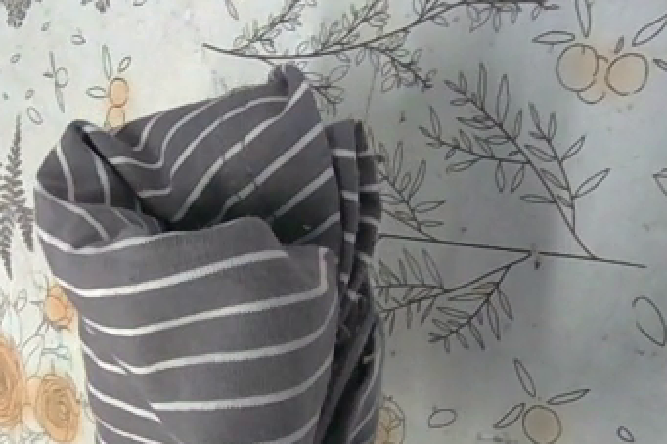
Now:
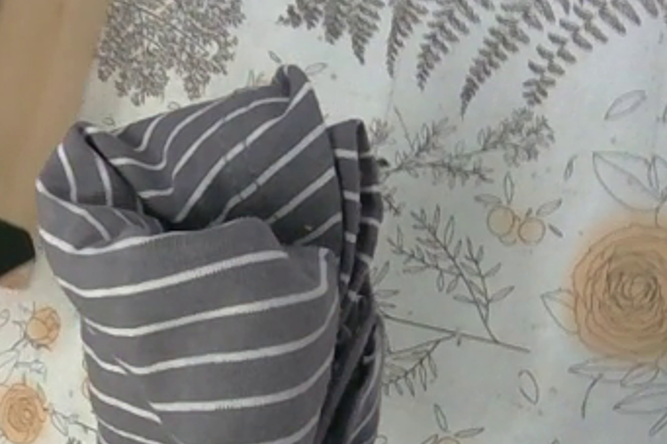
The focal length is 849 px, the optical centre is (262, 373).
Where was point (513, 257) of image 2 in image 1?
[603, 121]
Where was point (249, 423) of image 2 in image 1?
moved
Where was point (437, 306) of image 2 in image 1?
[499, 215]
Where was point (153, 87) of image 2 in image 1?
out of view
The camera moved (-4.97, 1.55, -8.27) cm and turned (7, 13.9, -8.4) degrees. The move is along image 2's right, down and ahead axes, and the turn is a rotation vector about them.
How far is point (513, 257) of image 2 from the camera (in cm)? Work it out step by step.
In image 1: (603, 121)
Lens distortion: small
With the camera's turn undone = (603, 121) rotated by (-7, -13.9, 8.4) degrees = (399, 276)
Disparity in x = 399 - 513 = -114 px
Pixels from centre = 399 - 262 = 137 px
Depth = (focal length × move right - pixels from centre × move ahead) / disparity = (849 × (-4.97) - 137 × (-8.27)) / (-114) = (-4219.53 - (-1132.99)) / (-114) = -3086.54 / (-114) = 27.1 cm
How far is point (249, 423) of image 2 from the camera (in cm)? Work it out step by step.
In image 1: it moved, so can't triangulate
Depth by eye ≈ 11.7 cm
